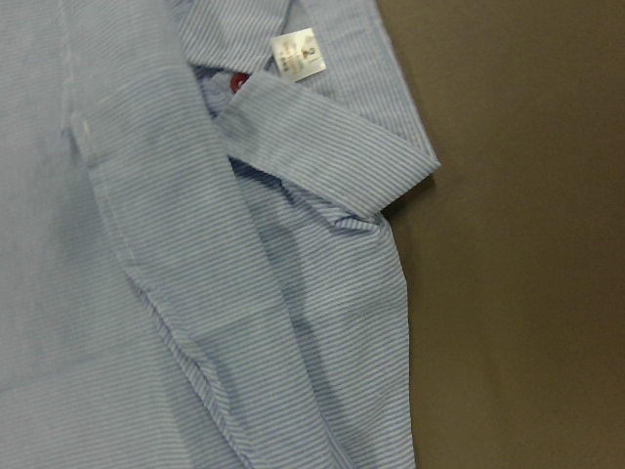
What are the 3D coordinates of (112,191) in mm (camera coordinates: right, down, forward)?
(-105, -22, 237)

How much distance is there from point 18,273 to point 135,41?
14.2 centimetres

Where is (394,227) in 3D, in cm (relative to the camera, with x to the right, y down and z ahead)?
(4.2, -0.3, 23.8)

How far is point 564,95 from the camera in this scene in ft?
0.764

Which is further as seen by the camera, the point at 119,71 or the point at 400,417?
the point at 119,71

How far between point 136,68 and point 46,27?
0.213 feet

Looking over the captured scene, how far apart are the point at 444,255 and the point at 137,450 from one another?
0.607 ft

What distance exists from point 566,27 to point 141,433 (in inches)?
11.95

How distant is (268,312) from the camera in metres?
0.227

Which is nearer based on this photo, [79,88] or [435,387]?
[435,387]

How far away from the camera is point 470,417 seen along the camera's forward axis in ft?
0.736

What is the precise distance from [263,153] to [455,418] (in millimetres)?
167

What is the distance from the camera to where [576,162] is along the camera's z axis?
230 mm

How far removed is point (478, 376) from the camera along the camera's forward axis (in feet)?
0.741

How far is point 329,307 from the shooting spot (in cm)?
22.9

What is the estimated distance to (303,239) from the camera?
0.237m

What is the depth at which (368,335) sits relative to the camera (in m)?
0.227

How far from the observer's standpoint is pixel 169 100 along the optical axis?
236 millimetres

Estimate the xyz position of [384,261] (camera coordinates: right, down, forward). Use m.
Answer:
(0.035, 0.014, 0.226)

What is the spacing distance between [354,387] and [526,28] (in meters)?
0.207
